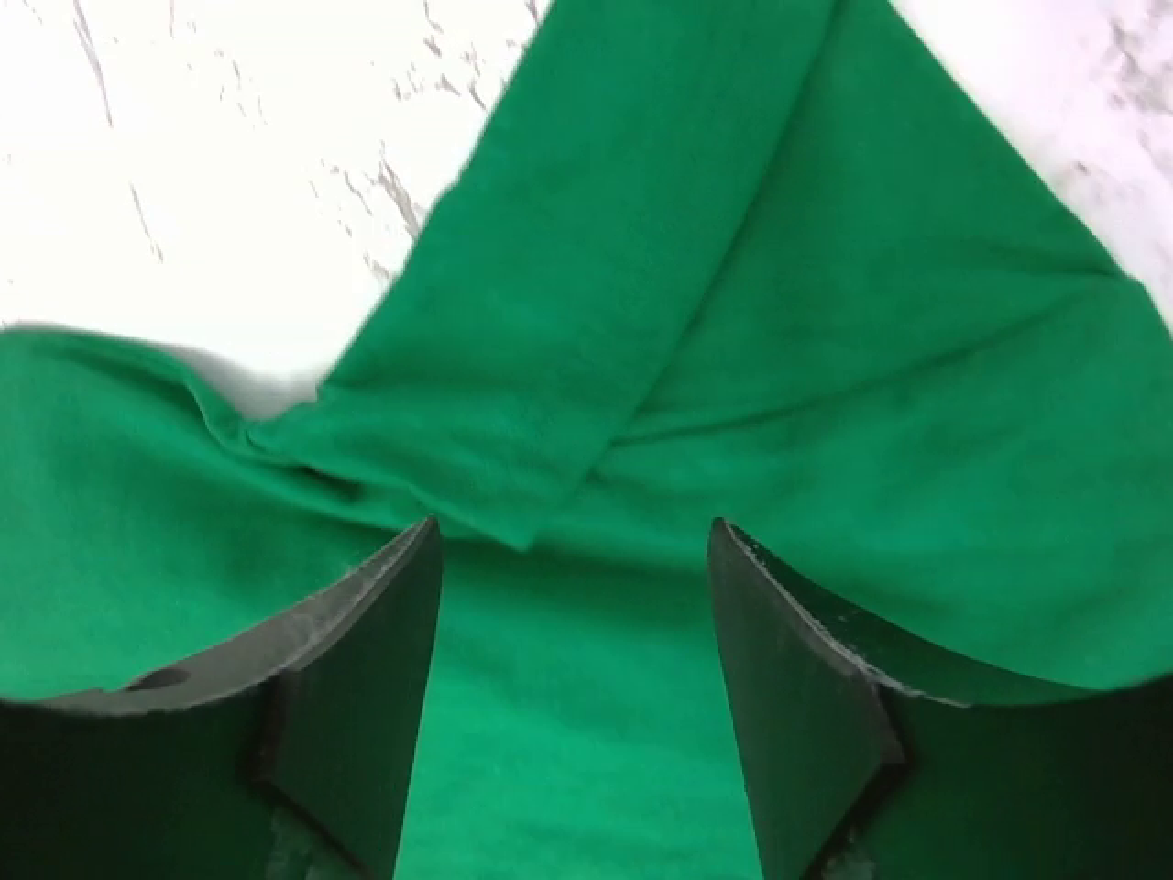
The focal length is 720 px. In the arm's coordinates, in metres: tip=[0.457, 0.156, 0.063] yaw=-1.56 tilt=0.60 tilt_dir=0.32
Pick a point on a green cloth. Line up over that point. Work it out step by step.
Green cloth: at (739, 274)
Where the gripper would land: (606, 476)
Gap right in the picture ≈ 0.032 m
Gap up in the picture ≈ 0.053 m
Picture right, in the arm's axes = (cos(yaw), sin(yaw)) = (cos(-1.56), sin(-1.56)) = (0.011, -1.000)
Picture up, in the arm's axes = (-sin(yaw), cos(yaw)) = (1.000, 0.011)
Move = gap right · picture right + gap up · picture up = 0.032 · (0.011, -1.000) + 0.053 · (1.000, 0.011) = (0.053, -0.031) m
New position = tip + move = (0.457, 0.156) + (0.053, -0.031) = (0.510, 0.125) m
Length of the move = √(0.053² + (-0.031)²) = 0.061 m
Lined up already (within 0.02 m)? 0.061 ≥ 0.02, so no
